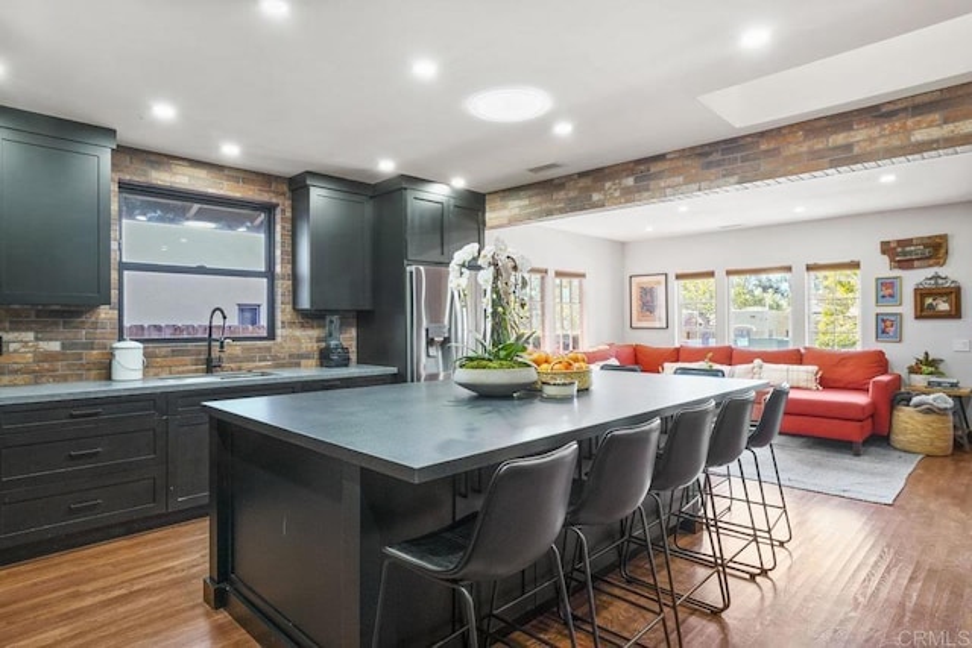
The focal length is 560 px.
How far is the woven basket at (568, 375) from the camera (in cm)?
272.5
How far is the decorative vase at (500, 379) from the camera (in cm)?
259.6
